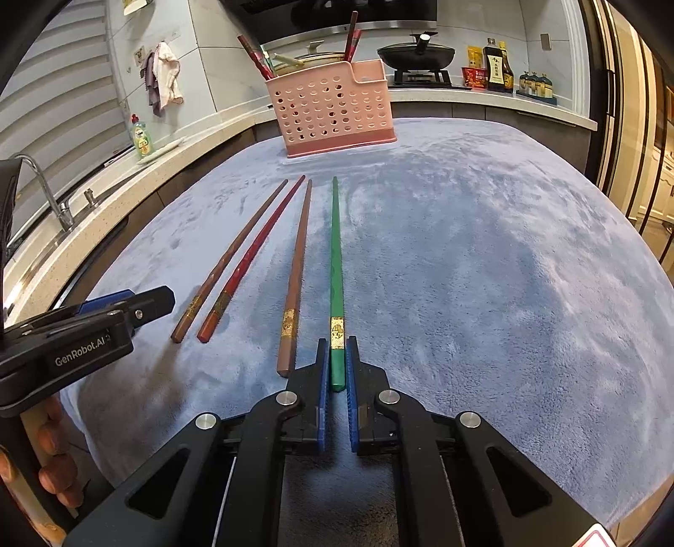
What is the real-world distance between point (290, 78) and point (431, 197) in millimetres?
292

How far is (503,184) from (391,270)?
17.2 cm

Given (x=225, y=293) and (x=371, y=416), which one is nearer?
(x=371, y=416)

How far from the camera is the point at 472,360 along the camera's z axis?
0.107 meters

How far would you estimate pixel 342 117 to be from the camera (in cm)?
34.4

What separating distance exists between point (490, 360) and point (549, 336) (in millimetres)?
39

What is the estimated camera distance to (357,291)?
155 mm

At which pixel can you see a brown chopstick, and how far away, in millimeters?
[297, 269], 174 millimeters

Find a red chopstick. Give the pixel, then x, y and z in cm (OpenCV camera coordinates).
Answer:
(248, 258), at (-7.2, -2.0, 20.0)

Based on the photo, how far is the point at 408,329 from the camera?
0.424ft

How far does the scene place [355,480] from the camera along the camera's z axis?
0.265ft

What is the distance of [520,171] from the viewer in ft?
0.772

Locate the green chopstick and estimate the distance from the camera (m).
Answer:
[336, 253], 0.183 m

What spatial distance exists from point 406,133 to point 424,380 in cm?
43.5

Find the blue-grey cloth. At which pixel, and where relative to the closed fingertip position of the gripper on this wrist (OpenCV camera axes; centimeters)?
(485, 253), offset (9.6, -5.6, 2.4)

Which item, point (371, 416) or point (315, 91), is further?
point (315, 91)

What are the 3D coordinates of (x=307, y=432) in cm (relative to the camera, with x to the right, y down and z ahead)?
(-0.9, 4.2, 6.5)

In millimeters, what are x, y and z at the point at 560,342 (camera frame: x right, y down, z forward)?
(114, 31, 96)

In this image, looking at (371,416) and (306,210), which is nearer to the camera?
(371,416)

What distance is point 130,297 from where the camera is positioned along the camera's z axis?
115mm

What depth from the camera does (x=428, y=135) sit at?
0.372 meters
